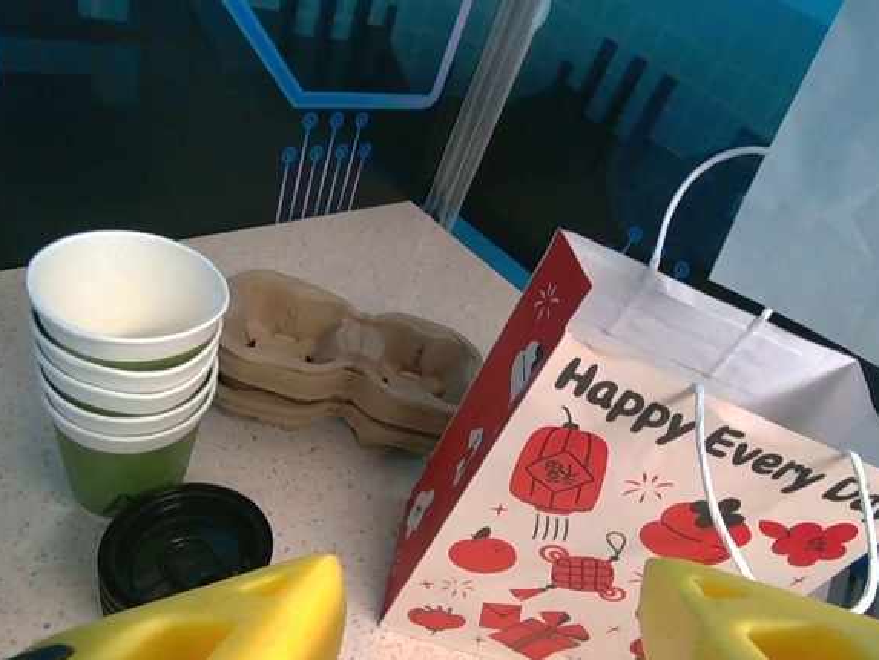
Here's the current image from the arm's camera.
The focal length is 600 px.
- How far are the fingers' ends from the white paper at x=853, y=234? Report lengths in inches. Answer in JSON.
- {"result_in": 8.6}
